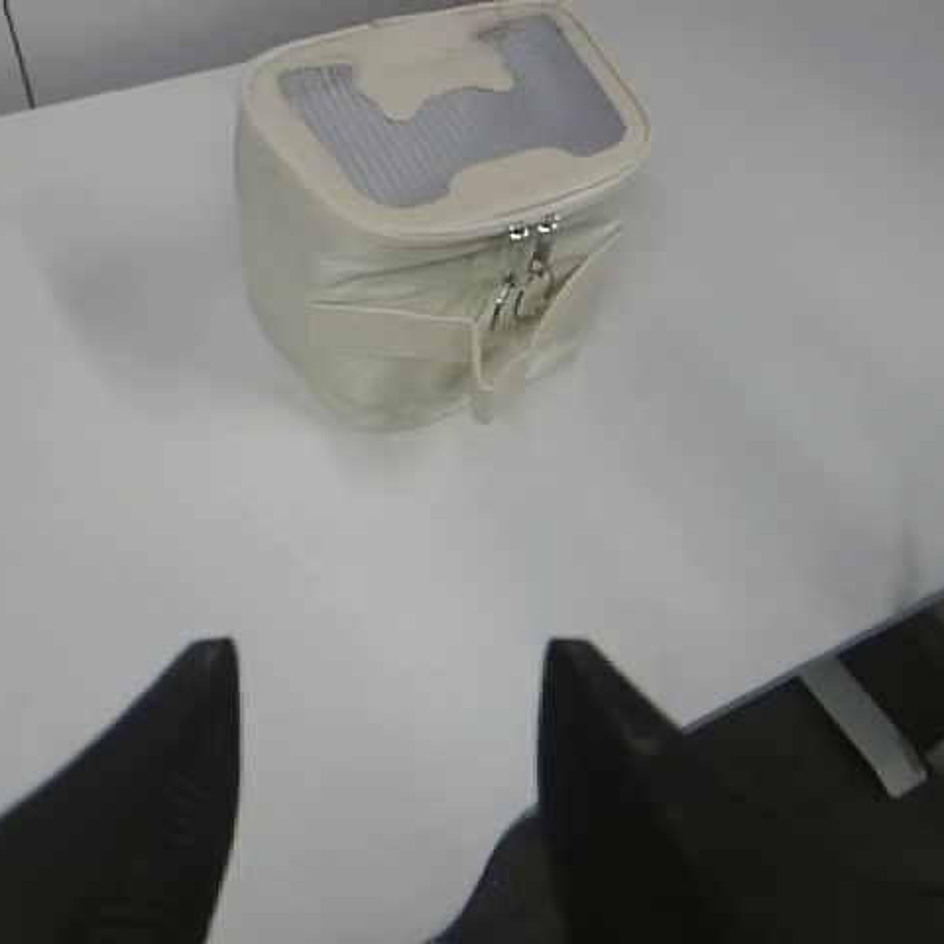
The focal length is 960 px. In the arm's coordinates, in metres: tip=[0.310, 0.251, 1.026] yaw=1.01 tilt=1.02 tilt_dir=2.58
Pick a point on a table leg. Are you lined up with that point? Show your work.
Table leg: at (860, 718)
Going straight down, the gripper lands: below the image
Error right in the image ≈ 0.204 m
Error up in the image ≈ 0.114 m
Image right, in the arm's axes = (cos(yaw), sin(yaw)) = (cos(1.01), sin(1.01)) = (0.532, 0.847)
Image up, in the arm's axes = (-sin(yaw), cos(yaw)) = (-0.847, 0.532)
Move = error right * image right + error up * image up = 0.204 * (0.532, 0.847) + 0.114 * (-0.847, 0.532) = (0.012, 0.233) m
Target = tip + move = (0.310, 0.251) + (0.012, 0.233) = (0.322, 0.484) m
Length of the move = sqrt(0.012^2 + 0.233^2) = 0.233 m
Lined up (within 0.02 m)? 0.233 >= 0.02, so no
